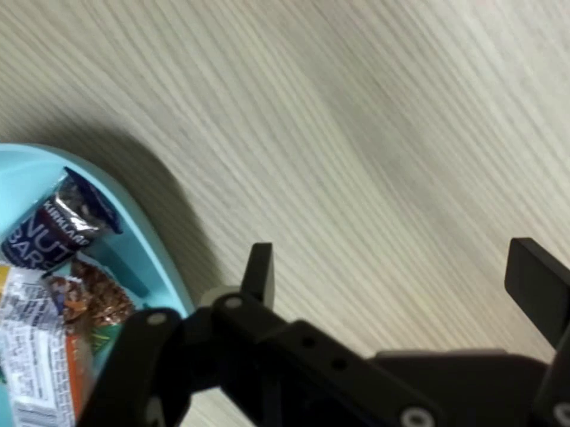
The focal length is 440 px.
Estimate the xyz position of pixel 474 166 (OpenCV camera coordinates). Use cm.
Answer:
(9.3, -2.3, 20.9)

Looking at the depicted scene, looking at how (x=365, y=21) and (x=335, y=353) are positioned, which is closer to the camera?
(x=335, y=353)

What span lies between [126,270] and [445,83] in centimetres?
20.0

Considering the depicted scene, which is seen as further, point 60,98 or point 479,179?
point 60,98

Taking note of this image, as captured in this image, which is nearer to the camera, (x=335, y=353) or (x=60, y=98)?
(x=335, y=353)

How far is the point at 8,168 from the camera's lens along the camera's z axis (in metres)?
0.248

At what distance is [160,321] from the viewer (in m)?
0.109

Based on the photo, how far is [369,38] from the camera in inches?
7.73

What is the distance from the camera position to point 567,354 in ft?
0.273

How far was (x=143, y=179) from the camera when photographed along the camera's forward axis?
0.796ft

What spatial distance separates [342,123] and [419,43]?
50 mm

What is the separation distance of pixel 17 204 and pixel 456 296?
25.3cm

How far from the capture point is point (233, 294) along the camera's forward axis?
11.9cm

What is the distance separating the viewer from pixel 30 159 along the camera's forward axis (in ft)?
0.799

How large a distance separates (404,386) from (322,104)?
159 millimetres

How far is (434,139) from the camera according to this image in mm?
207

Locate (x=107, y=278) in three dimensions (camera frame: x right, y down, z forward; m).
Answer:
(-0.100, 0.037, 0.251)

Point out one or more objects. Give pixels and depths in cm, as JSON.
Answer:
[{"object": "pale wood-grained worktop", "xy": [365, 118], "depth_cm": 21.0}]
